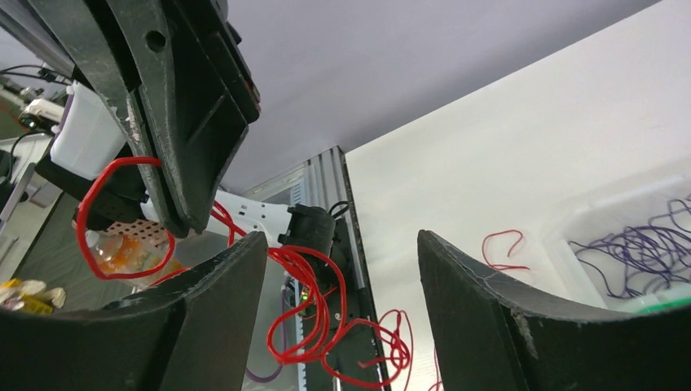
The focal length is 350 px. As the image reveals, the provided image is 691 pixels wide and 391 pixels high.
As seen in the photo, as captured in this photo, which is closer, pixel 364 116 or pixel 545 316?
pixel 545 316

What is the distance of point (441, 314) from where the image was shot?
0.112 m

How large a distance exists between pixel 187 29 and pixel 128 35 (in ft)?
0.088

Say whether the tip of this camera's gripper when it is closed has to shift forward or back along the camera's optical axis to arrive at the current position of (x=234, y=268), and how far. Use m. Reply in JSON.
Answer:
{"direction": "back", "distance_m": 0.045}

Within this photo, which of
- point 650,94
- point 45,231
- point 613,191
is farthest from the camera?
point 45,231

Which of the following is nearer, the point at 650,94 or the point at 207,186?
the point at 207,186

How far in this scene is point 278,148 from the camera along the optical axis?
2.603 ft

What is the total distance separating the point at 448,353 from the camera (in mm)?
104

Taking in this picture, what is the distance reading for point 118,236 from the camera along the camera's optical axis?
69.9 cm

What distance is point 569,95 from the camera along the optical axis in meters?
0.584

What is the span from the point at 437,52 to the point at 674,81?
36.1 centimetres

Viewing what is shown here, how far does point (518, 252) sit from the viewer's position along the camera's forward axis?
47.6 centimetres

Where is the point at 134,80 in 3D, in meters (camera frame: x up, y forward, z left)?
(0.050, 0.149, 0.089)

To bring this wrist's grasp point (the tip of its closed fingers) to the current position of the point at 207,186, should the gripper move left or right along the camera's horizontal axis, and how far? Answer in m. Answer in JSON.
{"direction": "left", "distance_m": 0.062}

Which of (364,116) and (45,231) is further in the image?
(45,231)

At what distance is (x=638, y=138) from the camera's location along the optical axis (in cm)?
48.9

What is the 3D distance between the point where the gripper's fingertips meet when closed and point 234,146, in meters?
0.084

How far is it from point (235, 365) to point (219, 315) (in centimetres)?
2.4

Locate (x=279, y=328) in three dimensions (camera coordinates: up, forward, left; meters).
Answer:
(-0.219, 0.585, 0.107)

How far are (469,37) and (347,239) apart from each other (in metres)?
0.445

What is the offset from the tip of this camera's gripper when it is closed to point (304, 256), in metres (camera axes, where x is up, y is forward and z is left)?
(-0.065, 0.336, 0.053)

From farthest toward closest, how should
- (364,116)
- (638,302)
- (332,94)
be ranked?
(364,116)
(332,94)
(638,302)

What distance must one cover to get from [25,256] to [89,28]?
14.879 feet

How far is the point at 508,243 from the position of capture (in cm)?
49.0

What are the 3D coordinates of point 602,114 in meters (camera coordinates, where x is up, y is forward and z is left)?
(0.127, 0.536, -0.398)

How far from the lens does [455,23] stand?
0.640 meters

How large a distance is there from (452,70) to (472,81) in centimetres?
5.5
